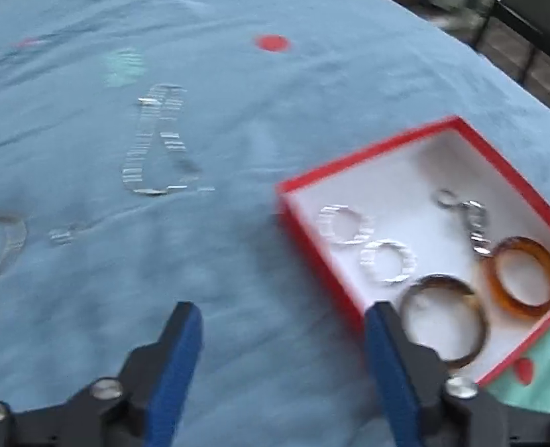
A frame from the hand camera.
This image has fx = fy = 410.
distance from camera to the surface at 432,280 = 300 millimetres
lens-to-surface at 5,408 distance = 64 millimetres
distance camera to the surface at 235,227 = 324 millimetres
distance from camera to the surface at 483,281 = 304 millimetres
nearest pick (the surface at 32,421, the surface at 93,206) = the surface at 32,421
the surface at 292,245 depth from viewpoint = 314 millimetres
